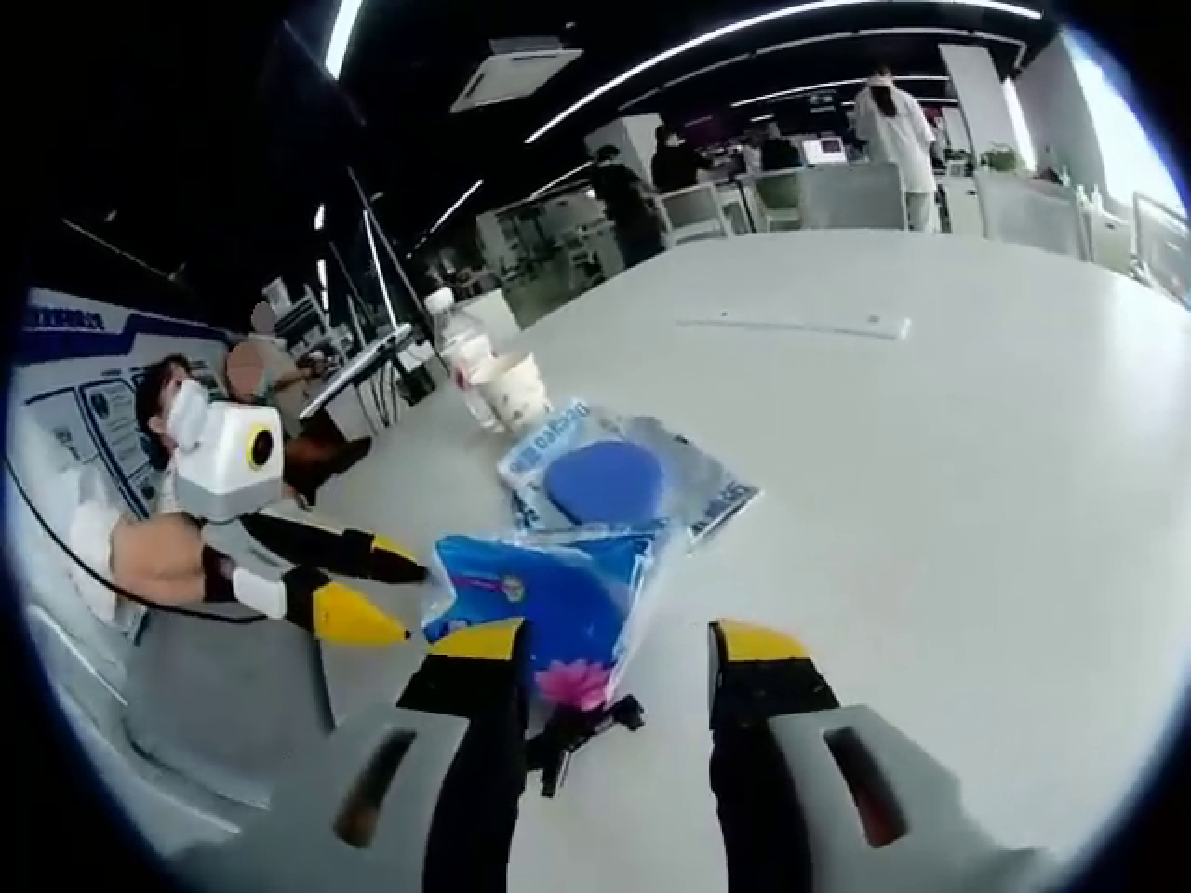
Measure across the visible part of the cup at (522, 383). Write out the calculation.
Actual size: about 5.7 cm
Edges: (492, 407), (539, 371)
Size in the image = sqrt((539 - 492)^2 + (407 - 371)^2) = 59 px
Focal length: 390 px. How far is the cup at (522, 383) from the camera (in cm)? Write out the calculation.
Distance from the camera = focal length * actual size / size in the image = 390 * 5.7 / 59 = 37.7 cm
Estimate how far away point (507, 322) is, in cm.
210.8
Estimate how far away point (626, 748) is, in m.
0.14
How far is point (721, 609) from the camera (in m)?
0.18
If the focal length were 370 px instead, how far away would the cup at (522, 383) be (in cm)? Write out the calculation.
Distance from the camera = focal length * actual size / size in the image = 370 * 5.7 / 59 = 35.7 cm
